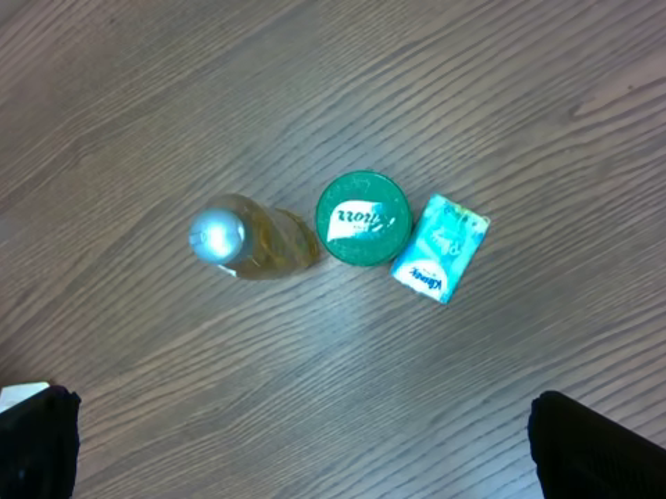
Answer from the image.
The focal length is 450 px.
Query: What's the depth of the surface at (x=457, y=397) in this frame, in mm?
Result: 375 millimeters.
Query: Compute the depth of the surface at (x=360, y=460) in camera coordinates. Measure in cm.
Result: Roughly 38.6 centimeters.
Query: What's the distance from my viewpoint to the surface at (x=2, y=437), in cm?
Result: It's roughly 7.0 centimeters from the lens.
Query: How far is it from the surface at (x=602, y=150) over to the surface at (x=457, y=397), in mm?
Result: About 229 millimeters apart.
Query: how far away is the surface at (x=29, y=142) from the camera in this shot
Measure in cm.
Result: That's 43.5 centimeters.
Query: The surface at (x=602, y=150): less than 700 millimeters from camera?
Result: Yes.
